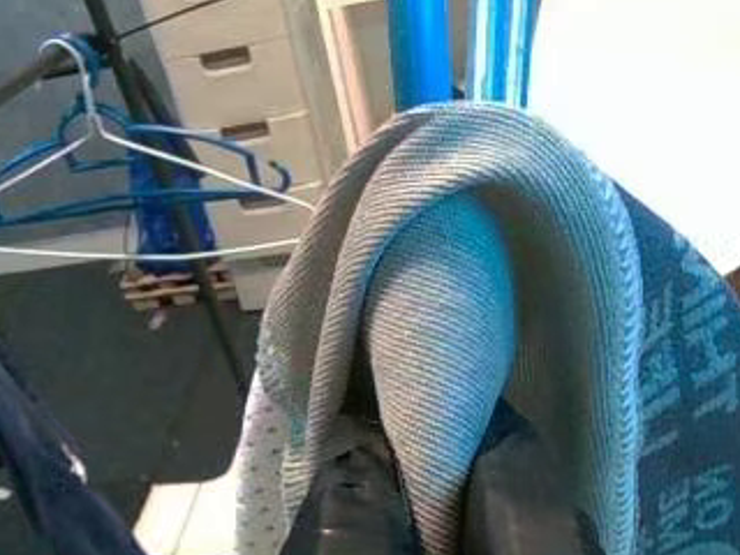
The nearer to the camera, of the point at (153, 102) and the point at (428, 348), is the point at (428, 348).
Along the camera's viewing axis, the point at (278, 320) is 10.0 cm out.
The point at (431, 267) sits 8.9 cm from the camera.
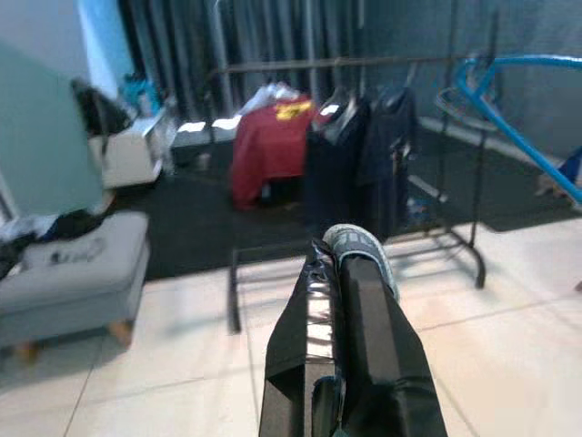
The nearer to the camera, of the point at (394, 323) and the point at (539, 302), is the point at (394, 323).
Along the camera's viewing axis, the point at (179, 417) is 98.3 cm out.
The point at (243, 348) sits 120.1 cm from the camera.
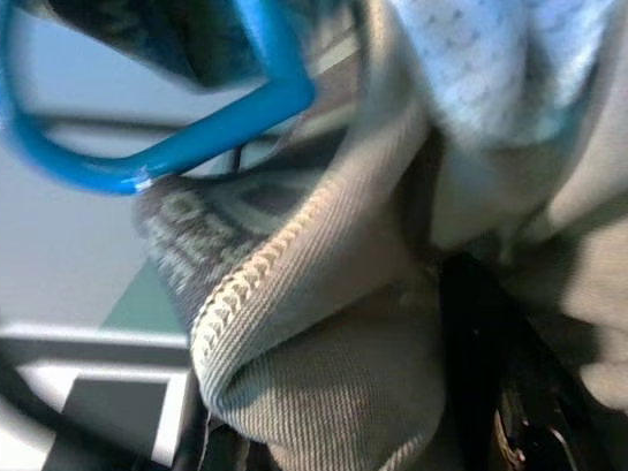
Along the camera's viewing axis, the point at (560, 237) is 8.0 cm out.
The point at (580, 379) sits 7.8 cm from the camera.
